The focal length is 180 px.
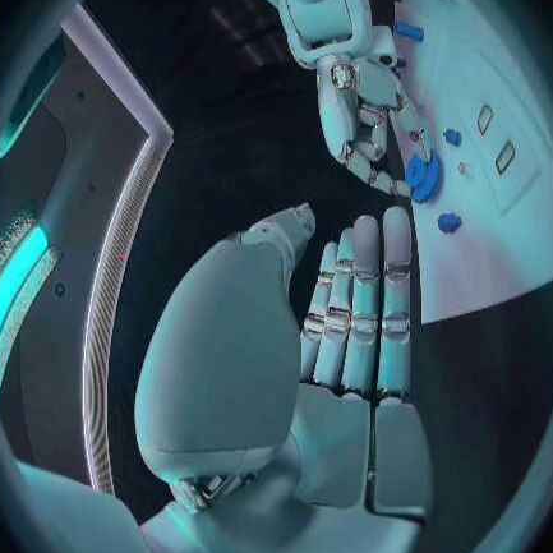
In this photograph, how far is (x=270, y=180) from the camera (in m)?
0.837

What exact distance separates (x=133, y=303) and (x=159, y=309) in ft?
1.042

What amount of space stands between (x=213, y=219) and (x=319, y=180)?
1.865 ft

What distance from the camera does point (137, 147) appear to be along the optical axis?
3.648 ft

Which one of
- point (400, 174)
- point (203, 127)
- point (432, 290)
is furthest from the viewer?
point (203, 127)

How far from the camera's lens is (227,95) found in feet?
3.933

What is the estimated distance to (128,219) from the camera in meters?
1.051

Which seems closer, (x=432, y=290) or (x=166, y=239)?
(x=432, y=290)

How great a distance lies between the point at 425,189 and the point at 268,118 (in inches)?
44.81

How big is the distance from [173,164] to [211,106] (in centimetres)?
58.1

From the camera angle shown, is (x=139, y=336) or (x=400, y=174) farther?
(x=139, y=336)

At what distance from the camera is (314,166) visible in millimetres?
777

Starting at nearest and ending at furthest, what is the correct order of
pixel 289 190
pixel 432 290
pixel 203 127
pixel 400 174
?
pixel 432 290 < pixel 400 174 < pixel 289 190 < pixel 203 127

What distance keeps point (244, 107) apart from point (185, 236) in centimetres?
93.5

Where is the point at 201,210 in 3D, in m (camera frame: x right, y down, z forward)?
(-0.444, -0.315, 0.941)

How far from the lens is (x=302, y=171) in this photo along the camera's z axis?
2.598 ft

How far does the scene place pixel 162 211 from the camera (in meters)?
1.077

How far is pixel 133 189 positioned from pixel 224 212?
993mm

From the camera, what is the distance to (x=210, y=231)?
87.4 cm

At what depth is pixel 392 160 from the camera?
1.173 ft

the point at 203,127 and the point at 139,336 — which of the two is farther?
the point at 203,127

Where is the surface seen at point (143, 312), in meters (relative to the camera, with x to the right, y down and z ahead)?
(-0.840, 0.177, 0.898)

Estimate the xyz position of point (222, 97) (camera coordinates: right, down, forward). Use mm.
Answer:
(-488, -1300, 1217)
